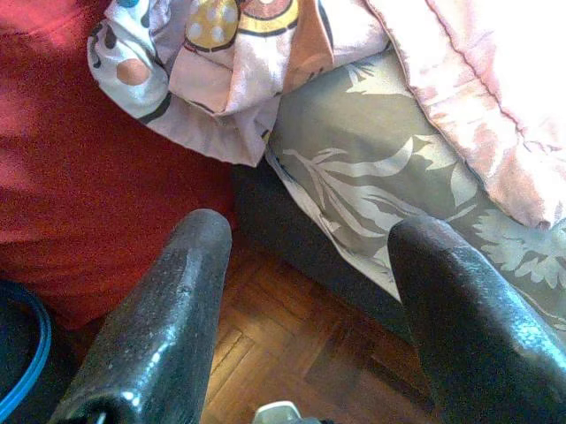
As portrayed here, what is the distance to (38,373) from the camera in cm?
38.1

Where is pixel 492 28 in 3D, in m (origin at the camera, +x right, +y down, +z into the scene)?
(0.184, -0.162, 0.307)

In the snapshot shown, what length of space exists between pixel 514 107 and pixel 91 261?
540 millimetres

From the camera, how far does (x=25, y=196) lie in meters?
0.385

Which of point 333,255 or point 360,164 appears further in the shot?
point 333,255

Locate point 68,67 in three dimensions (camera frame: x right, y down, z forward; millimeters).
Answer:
(-209, -142, 343)

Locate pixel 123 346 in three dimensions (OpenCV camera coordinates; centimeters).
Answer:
(-2.5, 2.1, 5.6)

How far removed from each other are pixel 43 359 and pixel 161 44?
0.367 m

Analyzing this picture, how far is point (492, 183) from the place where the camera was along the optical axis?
0.292 m

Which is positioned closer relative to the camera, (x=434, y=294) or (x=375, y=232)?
(x=434, y=294)

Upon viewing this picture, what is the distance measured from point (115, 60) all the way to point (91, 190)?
176mm

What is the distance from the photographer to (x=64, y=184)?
0.408 m

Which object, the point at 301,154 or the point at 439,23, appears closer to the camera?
the point at 439,23

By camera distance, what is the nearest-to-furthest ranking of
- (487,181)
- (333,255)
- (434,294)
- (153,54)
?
1. (434,294)
2. (487,181)
3. (153,54)
4. (333,255)

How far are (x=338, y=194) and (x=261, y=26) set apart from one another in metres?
0.193

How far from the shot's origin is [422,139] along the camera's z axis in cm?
32.2

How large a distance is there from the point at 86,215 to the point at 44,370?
183mm

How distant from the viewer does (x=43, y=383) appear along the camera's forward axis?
1.278 feet

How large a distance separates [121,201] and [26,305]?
17.2 centimetres

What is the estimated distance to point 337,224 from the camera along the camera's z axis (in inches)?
17.43

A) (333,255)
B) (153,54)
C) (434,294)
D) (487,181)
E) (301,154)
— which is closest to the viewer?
(434,294)

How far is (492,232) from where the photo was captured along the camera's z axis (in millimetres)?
320

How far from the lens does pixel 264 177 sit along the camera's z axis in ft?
1.610
